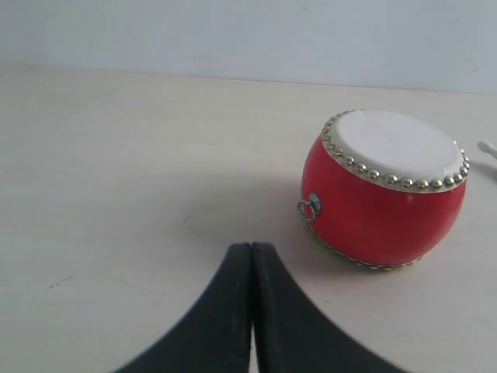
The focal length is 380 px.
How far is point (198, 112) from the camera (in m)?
0.556
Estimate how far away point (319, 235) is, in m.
0.349
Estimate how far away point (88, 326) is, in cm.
27.8
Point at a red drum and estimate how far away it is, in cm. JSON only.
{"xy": [384, 178], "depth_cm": 28.7}
